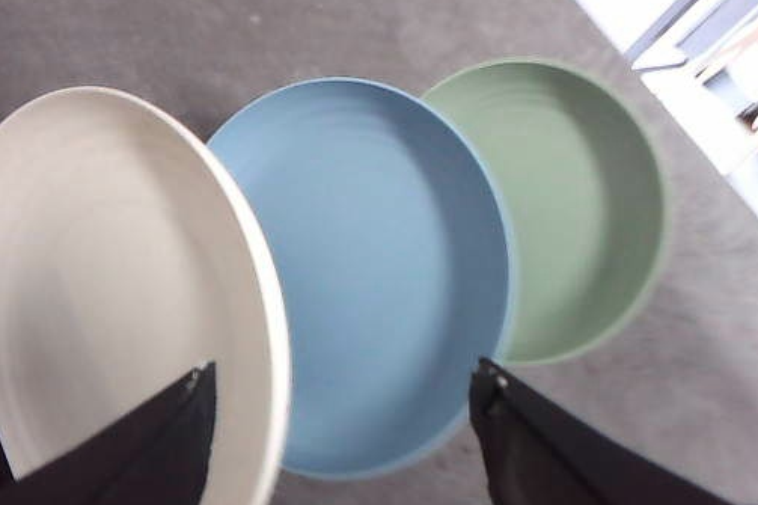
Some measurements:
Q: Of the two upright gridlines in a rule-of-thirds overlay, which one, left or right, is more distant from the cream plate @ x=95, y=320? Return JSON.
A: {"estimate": "right"}
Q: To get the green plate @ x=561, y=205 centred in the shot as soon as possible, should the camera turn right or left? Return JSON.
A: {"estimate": "right"}
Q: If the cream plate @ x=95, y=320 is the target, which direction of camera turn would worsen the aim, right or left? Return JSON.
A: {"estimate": "right"}
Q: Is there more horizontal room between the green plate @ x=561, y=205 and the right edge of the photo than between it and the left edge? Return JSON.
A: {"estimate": "no"}
